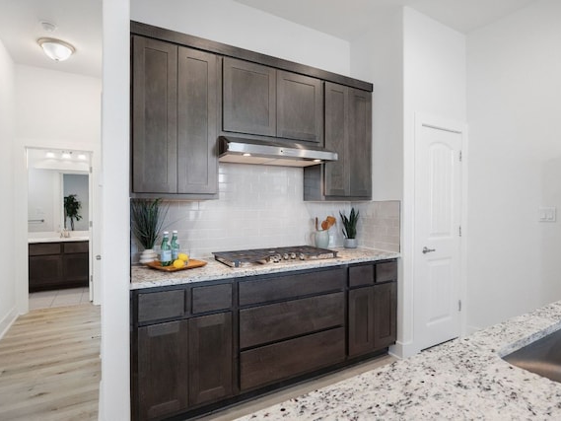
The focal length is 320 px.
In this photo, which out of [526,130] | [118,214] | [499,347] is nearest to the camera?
[499,347]

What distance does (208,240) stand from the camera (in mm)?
2724

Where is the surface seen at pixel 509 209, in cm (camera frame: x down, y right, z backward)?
(-1, 215, -299)

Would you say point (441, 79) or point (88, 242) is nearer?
point (441, 79)

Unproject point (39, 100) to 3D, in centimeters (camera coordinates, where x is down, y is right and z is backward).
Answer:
(-142, -309, -406)

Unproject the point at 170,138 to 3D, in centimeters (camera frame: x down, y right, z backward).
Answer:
(-50, -76, -218)

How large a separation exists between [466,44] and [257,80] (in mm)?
2400

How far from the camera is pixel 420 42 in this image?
117 inches

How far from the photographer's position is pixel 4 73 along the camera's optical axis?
355 centimetres

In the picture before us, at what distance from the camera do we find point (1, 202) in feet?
11.4

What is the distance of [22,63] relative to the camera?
3942 millimetres

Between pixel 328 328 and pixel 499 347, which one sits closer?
pixel 499 347

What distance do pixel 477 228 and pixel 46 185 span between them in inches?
256

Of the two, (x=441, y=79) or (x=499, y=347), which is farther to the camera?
(x=441, y=79)

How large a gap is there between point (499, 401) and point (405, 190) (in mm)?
2408

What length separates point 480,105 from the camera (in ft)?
10.6

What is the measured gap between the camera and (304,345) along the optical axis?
7.90ft

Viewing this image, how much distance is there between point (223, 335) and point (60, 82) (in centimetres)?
414

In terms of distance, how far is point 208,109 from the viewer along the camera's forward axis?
2.33 meters

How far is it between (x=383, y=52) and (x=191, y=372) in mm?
3169

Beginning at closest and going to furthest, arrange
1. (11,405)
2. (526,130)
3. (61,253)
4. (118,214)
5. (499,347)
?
(499,347)
(118,214)
(11,405)
(526,130)
(61,253)

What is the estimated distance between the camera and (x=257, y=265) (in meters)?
2.31

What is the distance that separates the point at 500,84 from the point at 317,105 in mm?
1825
